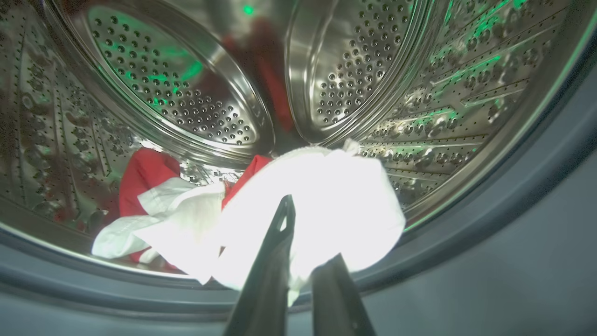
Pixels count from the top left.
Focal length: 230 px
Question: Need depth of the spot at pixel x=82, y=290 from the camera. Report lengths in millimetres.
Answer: 139 mm

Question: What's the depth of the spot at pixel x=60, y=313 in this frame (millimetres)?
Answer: 126 mm

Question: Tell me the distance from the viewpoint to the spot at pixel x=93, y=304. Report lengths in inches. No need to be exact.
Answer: 5 in

